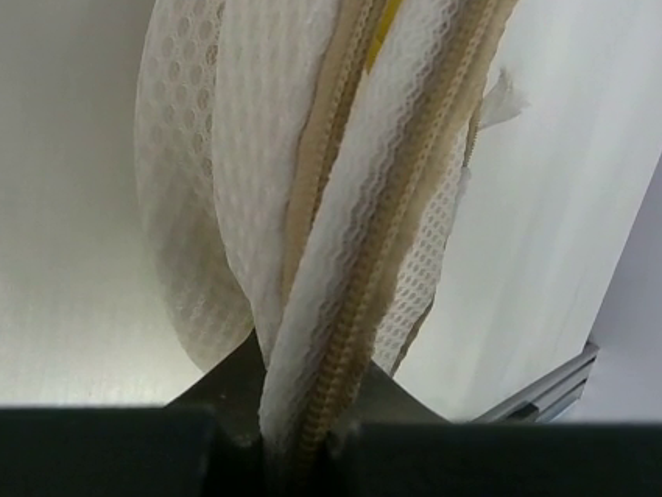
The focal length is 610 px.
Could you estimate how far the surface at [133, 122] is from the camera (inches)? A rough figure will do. 6in
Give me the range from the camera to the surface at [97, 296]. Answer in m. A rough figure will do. 0.17m
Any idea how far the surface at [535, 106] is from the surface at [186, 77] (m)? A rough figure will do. 0.26m
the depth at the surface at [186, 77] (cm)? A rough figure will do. 14cm
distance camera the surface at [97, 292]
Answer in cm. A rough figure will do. 17cm
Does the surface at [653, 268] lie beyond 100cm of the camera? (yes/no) No
